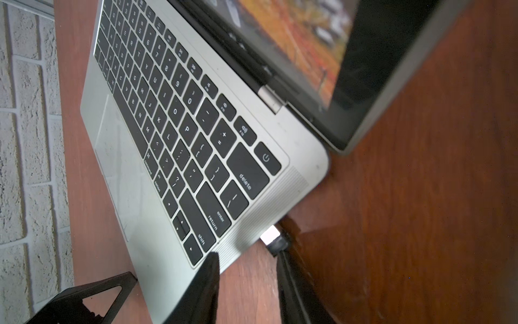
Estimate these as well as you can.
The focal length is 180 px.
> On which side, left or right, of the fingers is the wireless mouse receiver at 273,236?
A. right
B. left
A
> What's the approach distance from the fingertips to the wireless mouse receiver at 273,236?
0.7cm
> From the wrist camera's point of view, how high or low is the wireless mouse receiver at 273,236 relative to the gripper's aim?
1.1cm up
